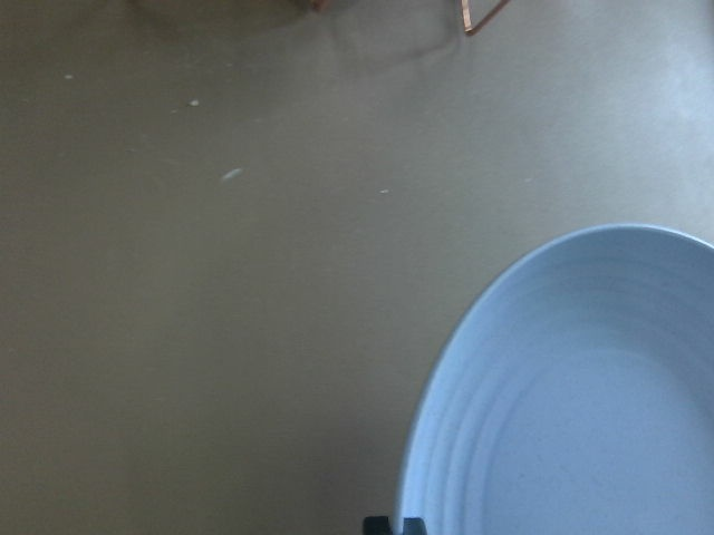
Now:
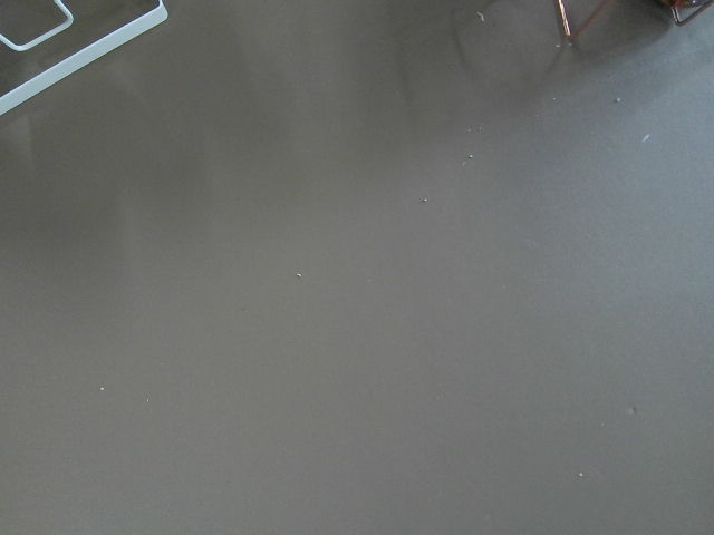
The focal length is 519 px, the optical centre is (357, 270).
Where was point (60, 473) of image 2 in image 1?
out of view
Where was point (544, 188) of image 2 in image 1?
[9, 233]
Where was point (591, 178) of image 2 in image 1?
[115, 227]
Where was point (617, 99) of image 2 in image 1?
[193, 102]
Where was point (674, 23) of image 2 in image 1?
[311, 7]
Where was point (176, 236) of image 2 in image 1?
out of view
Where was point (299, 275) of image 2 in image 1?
out of view
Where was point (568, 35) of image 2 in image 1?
out of view
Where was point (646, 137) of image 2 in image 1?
[234, 173]
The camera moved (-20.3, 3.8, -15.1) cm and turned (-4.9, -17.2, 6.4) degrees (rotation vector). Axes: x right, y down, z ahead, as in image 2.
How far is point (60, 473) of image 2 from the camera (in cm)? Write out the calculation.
Match in image 1: out of view, so can't triangulate
Depth ≈ 33.1 cm
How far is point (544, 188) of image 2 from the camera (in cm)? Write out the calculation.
Match in image 1: (9, 233)
Lens distortion: small
Corrected for the turn = (9, 233) rotated by (4.9, 17.2, -6.4) degrees = (196, 222)
Disparity in x = 196 - 544 = -348 px
Pixels from centre = 196 - 357 = -161 px
Depth = (focal length · move right - pixels from centre · move ahead) / disparity = (519 · (-20.3) - (-161) · (-15.1)) / (-348) = (-10535.7 - 2431.1) / (-348) = -12966.8 / (-348) = 37.3 cm
